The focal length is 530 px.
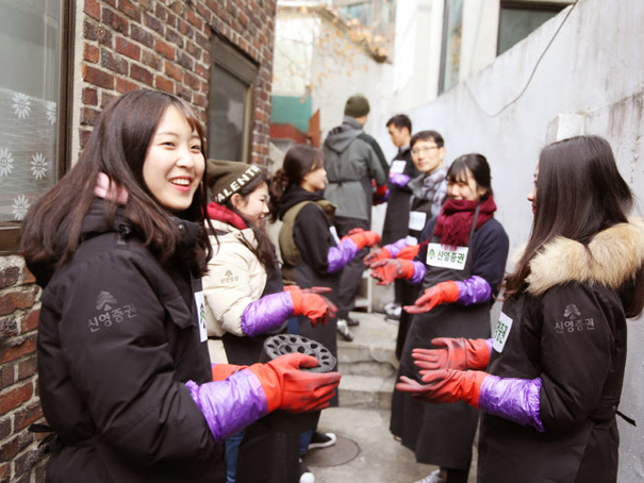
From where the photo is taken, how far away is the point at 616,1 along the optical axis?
8.63 ft

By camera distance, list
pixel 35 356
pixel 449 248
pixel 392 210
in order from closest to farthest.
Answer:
pixel 35 356 → pixel 449 248 → pixel 392 210

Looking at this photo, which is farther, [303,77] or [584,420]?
[303,77]

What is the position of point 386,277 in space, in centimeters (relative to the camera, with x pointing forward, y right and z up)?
(322, 40, -22)

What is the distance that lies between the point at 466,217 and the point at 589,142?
130cm

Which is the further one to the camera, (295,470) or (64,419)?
(295,470)

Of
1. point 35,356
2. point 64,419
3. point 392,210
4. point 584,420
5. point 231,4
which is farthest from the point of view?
point 392,210

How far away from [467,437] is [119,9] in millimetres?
2911

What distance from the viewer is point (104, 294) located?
1120mm

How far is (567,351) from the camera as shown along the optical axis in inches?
58.6

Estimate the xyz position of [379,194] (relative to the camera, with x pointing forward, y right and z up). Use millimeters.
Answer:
(5599, 613, 504)

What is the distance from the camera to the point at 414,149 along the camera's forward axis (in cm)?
410

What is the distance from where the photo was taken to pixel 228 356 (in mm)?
2324

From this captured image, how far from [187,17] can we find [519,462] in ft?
10.1

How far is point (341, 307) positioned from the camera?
4759 millimetres

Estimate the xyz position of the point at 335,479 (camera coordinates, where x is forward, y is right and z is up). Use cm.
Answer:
(335, 9, -151)

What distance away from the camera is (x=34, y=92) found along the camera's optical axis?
88.8 inches

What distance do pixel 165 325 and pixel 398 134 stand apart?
426cm

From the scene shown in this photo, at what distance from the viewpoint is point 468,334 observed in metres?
2.98

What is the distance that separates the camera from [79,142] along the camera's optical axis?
2.45 m

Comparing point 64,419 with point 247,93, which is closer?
point 64,419

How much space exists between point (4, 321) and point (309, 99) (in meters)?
8.88

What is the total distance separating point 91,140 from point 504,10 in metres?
5.81
